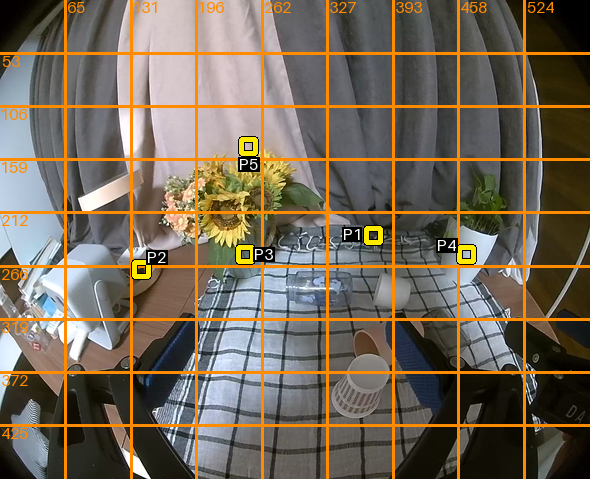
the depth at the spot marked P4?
Depth: 40.3 cm.
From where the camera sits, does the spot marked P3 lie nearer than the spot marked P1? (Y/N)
Y
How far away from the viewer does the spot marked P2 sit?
49.8 cm, roughly.
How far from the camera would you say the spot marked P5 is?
About 50.3 cm from the camera.
